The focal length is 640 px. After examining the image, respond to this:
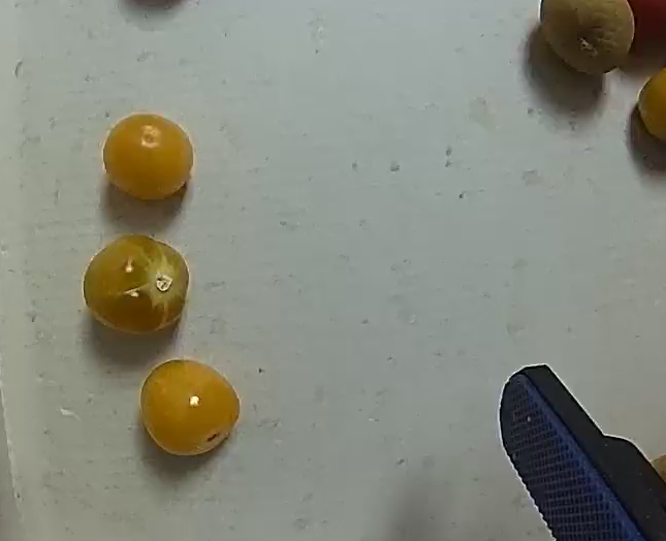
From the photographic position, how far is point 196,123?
15.6 cm

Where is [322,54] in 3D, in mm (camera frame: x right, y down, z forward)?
(-2, -56, 160)

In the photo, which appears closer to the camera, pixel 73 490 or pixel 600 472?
pixel 600 472

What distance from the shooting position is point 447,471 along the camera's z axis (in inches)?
6.21

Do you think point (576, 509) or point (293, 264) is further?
point (293, 264)

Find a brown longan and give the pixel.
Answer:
[588,21]

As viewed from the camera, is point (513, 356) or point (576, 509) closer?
point (576, 509)

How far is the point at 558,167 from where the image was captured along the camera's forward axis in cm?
16.5

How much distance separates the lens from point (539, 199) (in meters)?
0.164

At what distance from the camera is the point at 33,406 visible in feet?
0.492

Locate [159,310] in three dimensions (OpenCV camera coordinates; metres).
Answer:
(-0.038, 0.009, 0.137)

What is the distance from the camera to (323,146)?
15.8cm

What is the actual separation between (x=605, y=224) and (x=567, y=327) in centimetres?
3.0

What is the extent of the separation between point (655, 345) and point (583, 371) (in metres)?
0.025

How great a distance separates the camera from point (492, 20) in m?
0.166

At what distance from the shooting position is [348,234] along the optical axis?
15.8cm

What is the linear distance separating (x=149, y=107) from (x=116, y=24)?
0.027 metres

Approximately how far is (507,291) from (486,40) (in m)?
0.068
